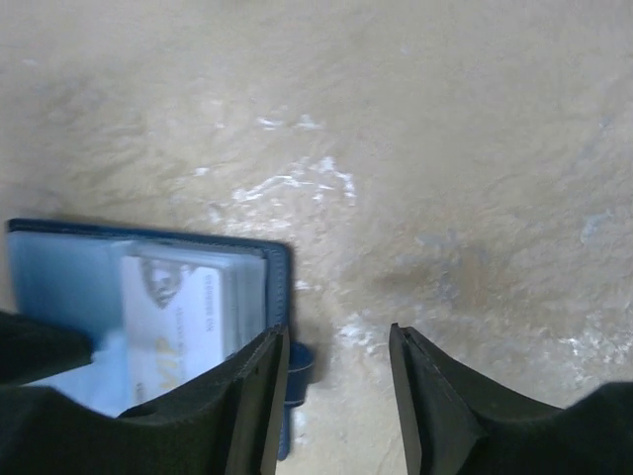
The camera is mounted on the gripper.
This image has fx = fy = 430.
Measured in 3D, the distance from the spot at <52, 254> to the spot at <540, 312> is 223 mm.
In the real scene, the spot at <427, 288> and the spot at <403, 119> are separated by 65 mm, point to point.
Seen from the camera, the spot at <129, 132> lies further off than the spot at <427, 288> by about 40 mm.
Relative to the camera, the spot at <99, 298> sits at a depth of 214 mm.
Seen from the camera, the spot at <52, 254> lies at a depth of 220 mm.
Between the spot at <260, 403> and the spot at <129, 132>, the distance is 150 mm.
Between the spot at <540, 312> and the spot at <260, 403>, the one that comes first in depth is the spot at <260, 403>.
